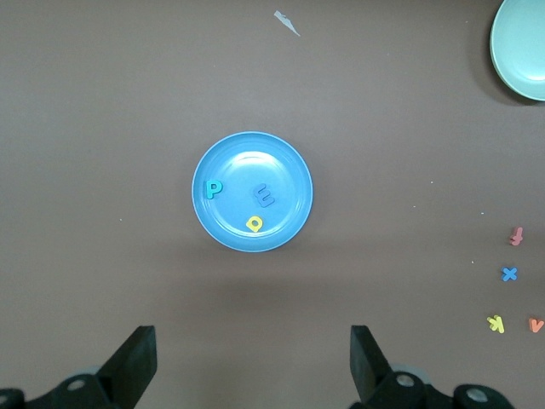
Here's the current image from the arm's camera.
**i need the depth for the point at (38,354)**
59.2 cm

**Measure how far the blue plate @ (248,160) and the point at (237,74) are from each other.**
14.1 cm

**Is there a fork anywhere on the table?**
No, there is no fork in view.

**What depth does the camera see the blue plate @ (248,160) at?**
55.1 cm

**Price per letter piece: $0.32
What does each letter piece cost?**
$0.32 each

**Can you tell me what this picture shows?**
A blue plate holding a few colorful letter-shaped pieces sits on a plain grayish-brown surface, with more small pieces and part of a pale turquoise dish off to the right and dark gripper parts along the bottom edge.

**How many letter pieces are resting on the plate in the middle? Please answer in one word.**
Three

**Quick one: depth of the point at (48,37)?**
52.7 cm

